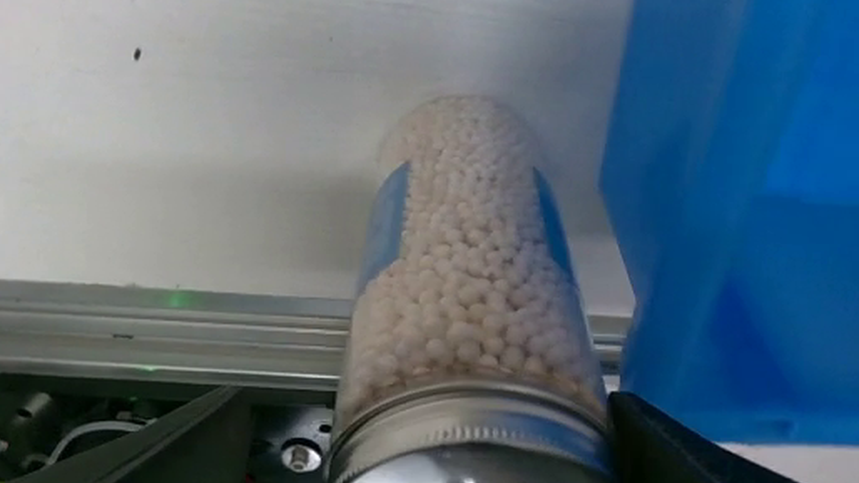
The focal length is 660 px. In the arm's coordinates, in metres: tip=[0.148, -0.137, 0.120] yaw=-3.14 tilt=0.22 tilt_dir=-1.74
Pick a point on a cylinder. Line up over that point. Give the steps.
Cylinder: pixel (468, 308)
Going straight down, the gripper lands at: (423, 404)
Error right in the image ≈ 0.009 m
Error up in the image ≈ 0.028 m
Image right, in the arm's axes = (cos(yaw), sin(yaw)) = (cos(-3.14), sin(-3.14)) = (-1.000, -0.002)
Image up, in the arm's axes = (-sin(yaw), cos(yaw)) = (0.002, -1.000)
Move = error right × image right + error up × image up = 0.009 × (-1.000, -0.002) + 0.028 × (0.002, -1.000) = (-0.009, -0.028) m
Target = tip + move = (0.148, -0.137) + (-0.009, -0.028) = (0.139, -0.165) m
Length of the move = √((-0.009)² + (-0.028)²) = 0.029 m
Lined up already (within 0.02 m)? 0.029 ≥ 0.02, so no
